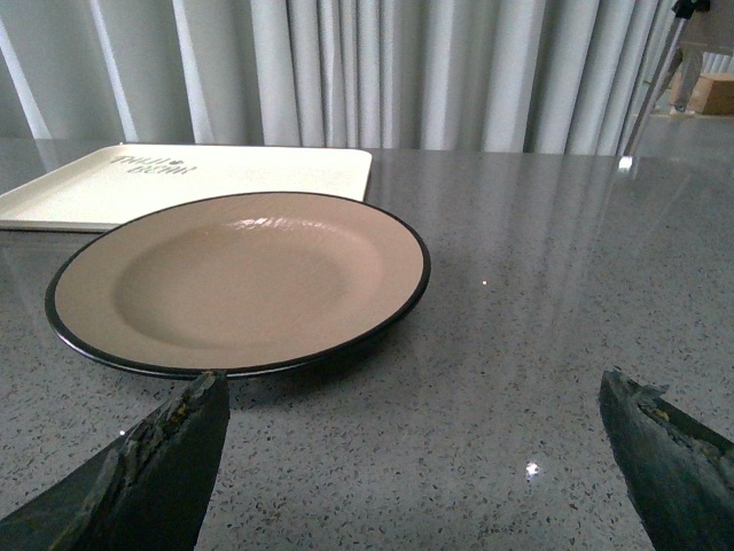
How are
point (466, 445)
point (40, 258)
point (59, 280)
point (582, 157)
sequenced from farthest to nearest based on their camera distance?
1. point (582, 157)
2. point (40, 258)
3. point (59, 280)
4. point (466, 445)

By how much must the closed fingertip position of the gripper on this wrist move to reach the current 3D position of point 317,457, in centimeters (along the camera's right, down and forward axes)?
(-3.1, 6.0, 11.3)

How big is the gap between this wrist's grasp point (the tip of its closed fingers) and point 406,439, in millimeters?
135

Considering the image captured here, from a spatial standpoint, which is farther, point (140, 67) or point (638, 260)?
point (140, 67)

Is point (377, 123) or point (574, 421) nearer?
point (574, 421)

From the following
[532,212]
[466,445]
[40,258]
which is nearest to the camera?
[466,445]

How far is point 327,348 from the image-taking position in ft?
0.699

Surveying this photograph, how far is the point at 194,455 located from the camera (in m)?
0.083

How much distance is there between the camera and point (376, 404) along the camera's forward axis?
0.794 feet

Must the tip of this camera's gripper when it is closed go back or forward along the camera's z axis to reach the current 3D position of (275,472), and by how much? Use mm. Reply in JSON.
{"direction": "forward", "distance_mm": 106}

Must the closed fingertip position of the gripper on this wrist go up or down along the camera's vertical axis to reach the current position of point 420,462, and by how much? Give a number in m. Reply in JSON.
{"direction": "down", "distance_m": 0.061}

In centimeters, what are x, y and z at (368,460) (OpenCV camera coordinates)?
(0.1, 8.3, 21.2)

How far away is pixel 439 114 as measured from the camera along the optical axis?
0.681m

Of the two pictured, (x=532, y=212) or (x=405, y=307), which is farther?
(x=532, y=212)

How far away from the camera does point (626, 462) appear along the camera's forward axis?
0.090m

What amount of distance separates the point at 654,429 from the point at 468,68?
2.235 feet

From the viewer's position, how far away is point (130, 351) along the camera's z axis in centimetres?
21.1

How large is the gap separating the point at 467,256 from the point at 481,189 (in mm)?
179

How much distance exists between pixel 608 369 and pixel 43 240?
0.476 metres

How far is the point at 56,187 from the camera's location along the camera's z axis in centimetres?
52.5

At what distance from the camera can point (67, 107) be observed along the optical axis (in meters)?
0.729

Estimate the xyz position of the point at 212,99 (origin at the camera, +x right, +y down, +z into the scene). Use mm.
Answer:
(-232, -272, 680)

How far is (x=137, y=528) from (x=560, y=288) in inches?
13.33

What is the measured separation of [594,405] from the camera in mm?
244

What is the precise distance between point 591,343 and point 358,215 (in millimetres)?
184

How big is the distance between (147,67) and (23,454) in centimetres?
64.0

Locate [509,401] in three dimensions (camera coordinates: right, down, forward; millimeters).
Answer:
(77, 65, 246)
